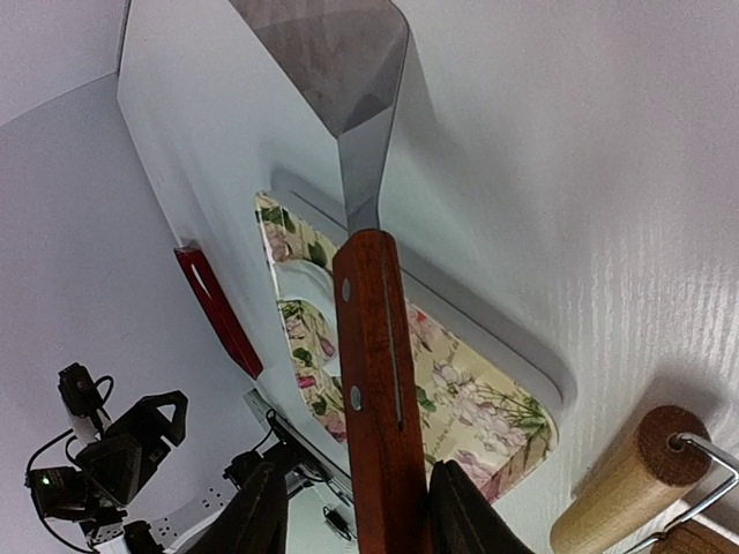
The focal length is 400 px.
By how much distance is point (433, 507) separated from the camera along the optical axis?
0.276 feet

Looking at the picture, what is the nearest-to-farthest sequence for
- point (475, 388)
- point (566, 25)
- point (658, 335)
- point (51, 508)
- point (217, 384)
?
point (566, 25), point (658, 335), point (475, 388), point (51, 508), point (217, 384)

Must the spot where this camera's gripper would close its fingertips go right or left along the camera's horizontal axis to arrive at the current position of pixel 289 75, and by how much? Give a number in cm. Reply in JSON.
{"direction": "left", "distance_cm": 3.7}

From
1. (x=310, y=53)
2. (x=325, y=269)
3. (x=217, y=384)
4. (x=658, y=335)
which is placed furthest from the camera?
(x=217, y=384)

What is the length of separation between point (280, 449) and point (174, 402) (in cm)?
40.7

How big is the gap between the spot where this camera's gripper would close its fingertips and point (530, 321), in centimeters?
8.2

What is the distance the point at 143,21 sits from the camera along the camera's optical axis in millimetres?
299

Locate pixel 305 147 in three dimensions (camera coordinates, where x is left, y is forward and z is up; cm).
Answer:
(2.9, 19.6, 6.7)

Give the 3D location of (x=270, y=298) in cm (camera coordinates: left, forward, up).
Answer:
(8.9, 38.2, -2.0)

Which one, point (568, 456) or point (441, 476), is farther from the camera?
point (568, 456)

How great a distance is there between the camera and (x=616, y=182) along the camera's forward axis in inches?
3.45

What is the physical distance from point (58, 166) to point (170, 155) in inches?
13.71

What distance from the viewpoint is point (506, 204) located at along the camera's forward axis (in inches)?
4.77

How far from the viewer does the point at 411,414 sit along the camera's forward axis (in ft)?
0.31

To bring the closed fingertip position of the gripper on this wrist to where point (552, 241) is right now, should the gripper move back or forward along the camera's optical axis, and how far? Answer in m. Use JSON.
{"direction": "forward", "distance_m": 0.020}

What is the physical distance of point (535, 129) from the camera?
0.325ft

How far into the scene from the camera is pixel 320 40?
0.476 feet

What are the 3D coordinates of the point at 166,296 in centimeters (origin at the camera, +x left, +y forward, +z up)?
(38.9, 73.3, -3.7)

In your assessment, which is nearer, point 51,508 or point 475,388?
point 475,388

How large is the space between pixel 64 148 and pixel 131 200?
0.566ft

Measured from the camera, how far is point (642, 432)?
0.10 m

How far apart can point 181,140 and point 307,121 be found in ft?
0.83

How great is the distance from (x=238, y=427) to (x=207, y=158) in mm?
719

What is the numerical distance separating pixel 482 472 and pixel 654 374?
0.15 m

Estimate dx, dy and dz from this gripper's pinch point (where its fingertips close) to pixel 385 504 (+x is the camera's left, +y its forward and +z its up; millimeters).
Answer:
(-3, -9, -3)

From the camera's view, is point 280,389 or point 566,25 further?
point 280,389

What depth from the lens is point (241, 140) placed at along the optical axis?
25.2 centimetres
